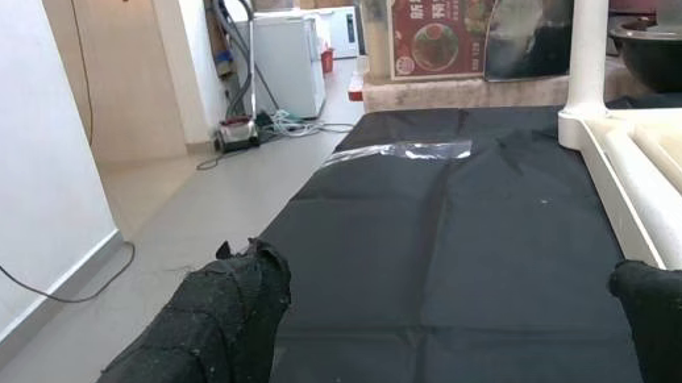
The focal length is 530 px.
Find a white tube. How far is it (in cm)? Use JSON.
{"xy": [587, 76], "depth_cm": 57.0}
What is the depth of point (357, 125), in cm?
73.0
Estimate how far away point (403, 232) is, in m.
0.41
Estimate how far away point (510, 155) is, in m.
0.56
